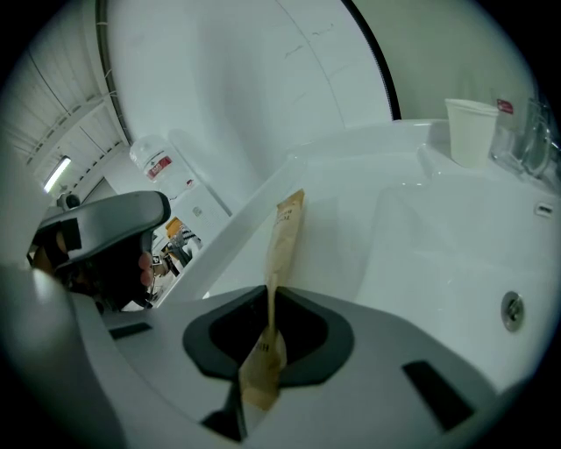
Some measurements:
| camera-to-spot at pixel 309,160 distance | 285 millimeters. |
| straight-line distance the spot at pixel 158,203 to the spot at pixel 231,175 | 570 millimeters. |
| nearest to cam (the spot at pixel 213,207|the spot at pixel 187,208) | The spot at pixel 187,208. |
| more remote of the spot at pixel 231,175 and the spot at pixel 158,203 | The spot at pixel 231,175. |
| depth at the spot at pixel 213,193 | 859 millimeters. |
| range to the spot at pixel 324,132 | 253 millimeters. |
